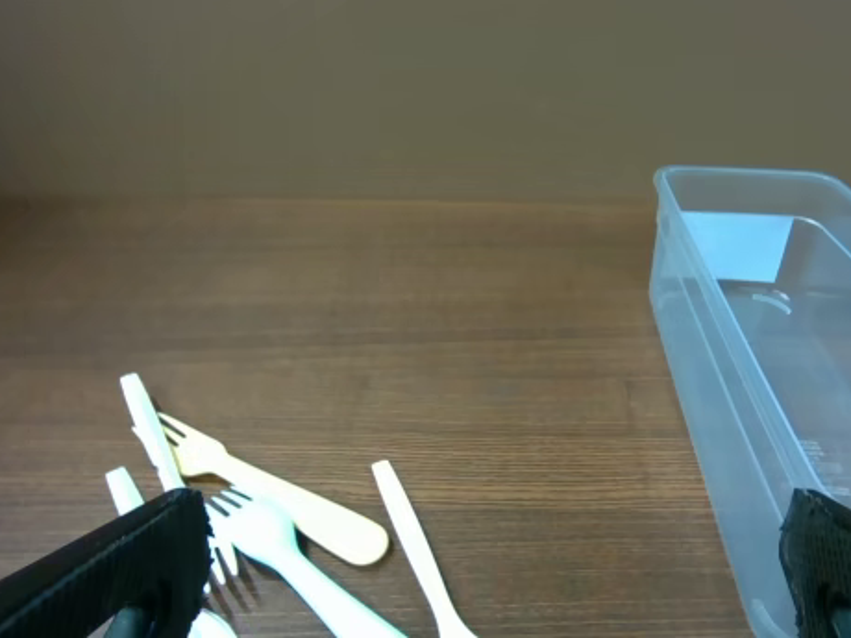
1. Is the forks at (258,526) left or right of the gripper, and by how much? Answer in a sentence.
Lining my fingers up with the forks at (258,526) takes a sideways move of 0.107 meters to the left.
2. From the end effector's own viewpoint, up or down to point at the forks at (258,526)? Answer in a sentence.
In the gripper's camera frame, the direction toward the forks at (258,526) is down.
3. How far away from the viewer does the forks at (258,526) sit? Answer in a sentence.
Measured from the camera, the forks at (258,526) is 0.268 meters away.
